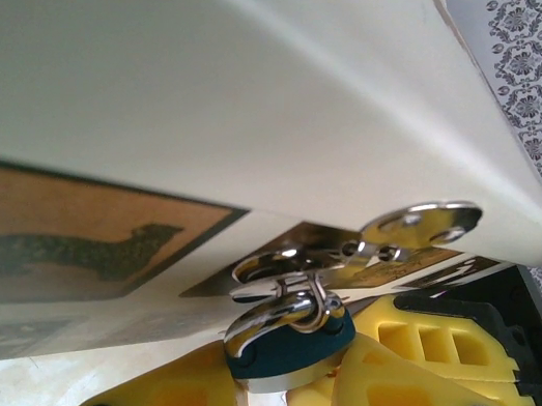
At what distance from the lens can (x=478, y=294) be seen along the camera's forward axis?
0.153 metres

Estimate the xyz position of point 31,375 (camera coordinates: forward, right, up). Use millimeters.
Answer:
(133, -78, -56)

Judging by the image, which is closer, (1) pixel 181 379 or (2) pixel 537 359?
(1) pixel 181 379

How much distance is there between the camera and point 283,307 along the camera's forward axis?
69 millimetres

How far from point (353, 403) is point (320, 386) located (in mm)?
38

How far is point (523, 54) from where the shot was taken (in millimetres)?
548

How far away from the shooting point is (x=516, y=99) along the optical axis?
560 millimetres

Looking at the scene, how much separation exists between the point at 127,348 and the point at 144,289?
0.101 m

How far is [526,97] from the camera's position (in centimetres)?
55.3

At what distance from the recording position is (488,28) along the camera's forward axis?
57.0 centimetres

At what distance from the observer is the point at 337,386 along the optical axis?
2.74 inches

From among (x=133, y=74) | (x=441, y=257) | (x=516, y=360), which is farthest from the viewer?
(x=516, y=360)

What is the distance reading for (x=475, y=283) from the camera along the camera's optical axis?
0.156m

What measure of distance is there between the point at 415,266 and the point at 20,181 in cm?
8.7

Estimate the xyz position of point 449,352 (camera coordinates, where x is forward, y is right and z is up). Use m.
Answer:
(0.117, 0.053, -0.044)

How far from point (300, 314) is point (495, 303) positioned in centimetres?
11.1

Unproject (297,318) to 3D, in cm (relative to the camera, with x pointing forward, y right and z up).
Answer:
(7.1, 0.5, -2.0)

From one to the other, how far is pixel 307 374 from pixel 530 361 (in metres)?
0.092

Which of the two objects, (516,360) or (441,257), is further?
(516,360)

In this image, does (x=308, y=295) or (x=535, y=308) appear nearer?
(x=308, y=295)

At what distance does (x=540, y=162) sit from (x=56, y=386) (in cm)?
62.3

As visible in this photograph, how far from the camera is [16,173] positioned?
0.038m

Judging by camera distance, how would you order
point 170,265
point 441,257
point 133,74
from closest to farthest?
1. point 133,74
2. point 170,265
3. point 441,257
